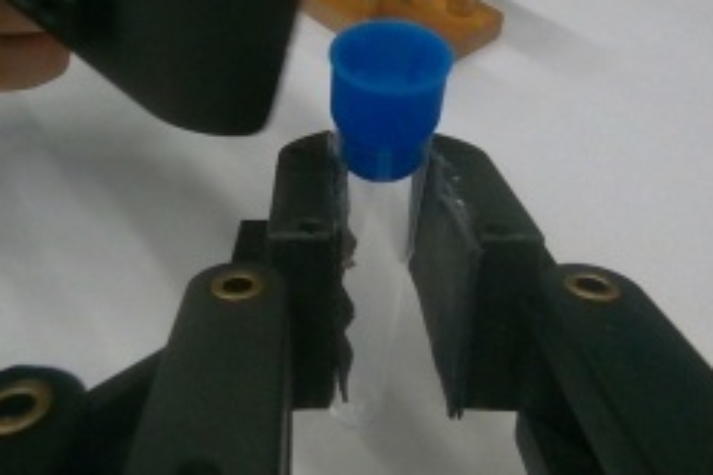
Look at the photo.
- the blue cap longest dimension (meters): 0.02
- larger camera distance the white tabletop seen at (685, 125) or the blue cap: white tabletop
